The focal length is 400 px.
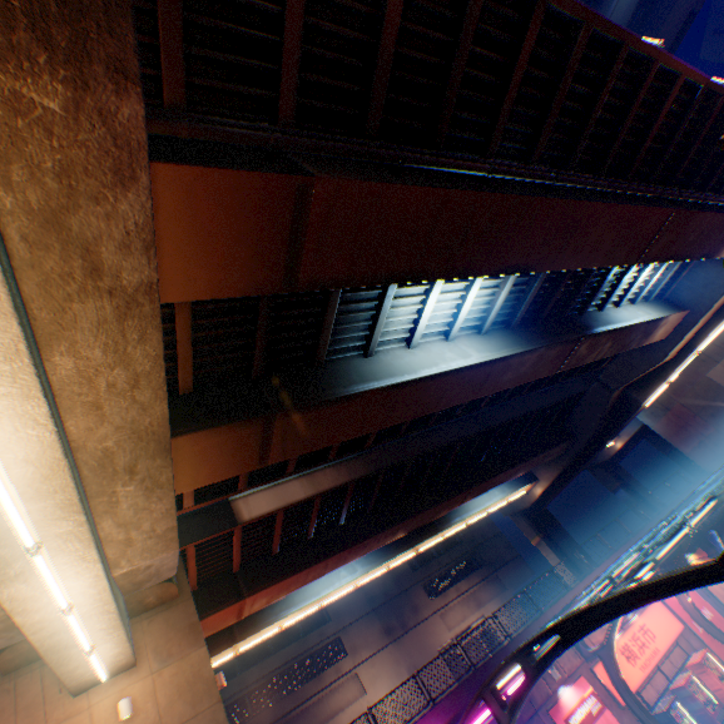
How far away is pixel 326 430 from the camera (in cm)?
1129

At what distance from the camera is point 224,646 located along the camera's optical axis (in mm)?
19266

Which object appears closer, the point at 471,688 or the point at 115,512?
the point at 115,512

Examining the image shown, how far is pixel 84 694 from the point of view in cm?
1048

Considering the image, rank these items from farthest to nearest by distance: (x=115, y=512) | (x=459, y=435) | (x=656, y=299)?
(x=656, y=299)
(x=459, y=435)
(x=115, y=512)

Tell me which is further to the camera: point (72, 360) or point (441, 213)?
point (441, 213)

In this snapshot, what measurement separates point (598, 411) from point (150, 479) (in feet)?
96.1

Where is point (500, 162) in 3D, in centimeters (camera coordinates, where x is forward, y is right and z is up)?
(1055, 360, 518)

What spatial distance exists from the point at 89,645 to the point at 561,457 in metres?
31.1

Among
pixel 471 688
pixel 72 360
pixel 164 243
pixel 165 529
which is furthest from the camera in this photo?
pixel 471 688

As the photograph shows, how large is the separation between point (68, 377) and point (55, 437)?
0.81 metres

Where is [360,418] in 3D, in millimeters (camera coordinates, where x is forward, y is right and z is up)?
(11871, -50, -1697)

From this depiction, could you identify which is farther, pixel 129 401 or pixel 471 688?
pixel 471 688

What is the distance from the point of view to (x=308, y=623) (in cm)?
3595

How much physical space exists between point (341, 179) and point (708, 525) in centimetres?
3177

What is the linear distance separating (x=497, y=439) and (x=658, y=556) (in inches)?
607

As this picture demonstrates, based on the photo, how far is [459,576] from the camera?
140 feet

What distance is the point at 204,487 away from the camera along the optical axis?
1298 cm

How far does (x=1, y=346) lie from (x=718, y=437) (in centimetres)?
4190

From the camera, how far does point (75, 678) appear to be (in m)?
9.78

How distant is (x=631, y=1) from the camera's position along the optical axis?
28019 mm

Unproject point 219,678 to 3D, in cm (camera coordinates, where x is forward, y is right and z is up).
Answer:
(1310, -473, -1054)

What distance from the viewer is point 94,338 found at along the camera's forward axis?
5281 mm
